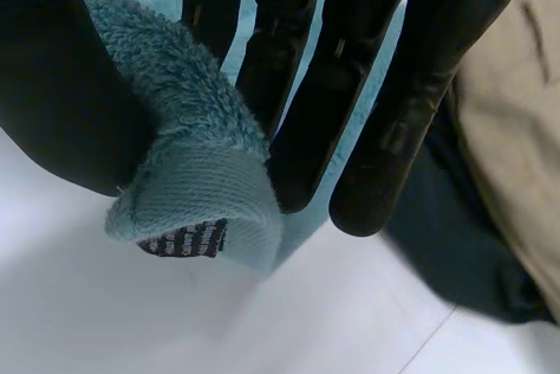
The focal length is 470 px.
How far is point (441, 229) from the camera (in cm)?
28.4
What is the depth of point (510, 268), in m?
0.288
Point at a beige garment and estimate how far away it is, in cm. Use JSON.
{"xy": [527, 83], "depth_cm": 26.4}
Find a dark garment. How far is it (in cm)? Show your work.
Pixel: (441, 225)
Endpoints: (407, 256), (488, 215)
Apparent size = sqrt((488 - 407)^2 + (256 - 215)^2) = 91 px
Real size: about 5.9 cm
Depth = focal length * real size / apparent size = 470 * 5.9 / 91 = 30.5 cm
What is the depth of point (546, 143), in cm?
26.3
